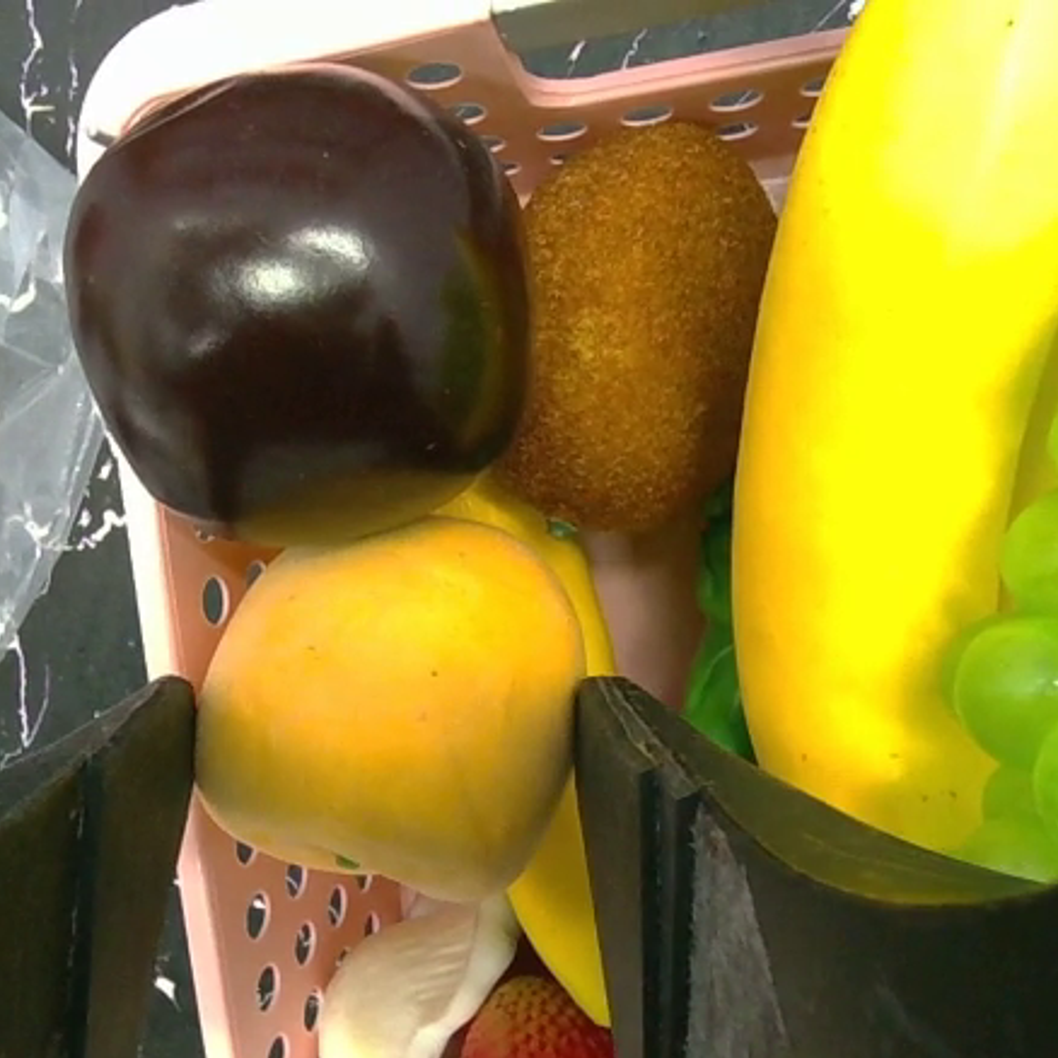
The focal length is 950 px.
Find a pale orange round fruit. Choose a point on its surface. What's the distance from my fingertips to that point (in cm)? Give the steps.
Where the fingertips would meet: at (389, 696), depth ≈ 14.9 cm
Pale orange round fruit: at (390, 725), depth ≈ 12.7 cm
Forward = object depth − fingertip depth = 12.7 − 14.9 = -2.2 cm
Right of the fingertips ≈ 0.1 cm
Down from the fingertips ≈ 0.2 cm
Distance = √(forward² + right² + down²) = √((-2.2)² + 0.1² + 0.2²) = 2.2 cm
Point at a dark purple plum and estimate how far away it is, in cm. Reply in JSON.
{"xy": [293, 291], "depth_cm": 10.7}
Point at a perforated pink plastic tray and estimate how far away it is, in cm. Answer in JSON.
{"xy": [269, 967], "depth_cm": 17.9}
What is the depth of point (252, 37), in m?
0.131
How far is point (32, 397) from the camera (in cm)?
24.7
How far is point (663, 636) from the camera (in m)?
0.203
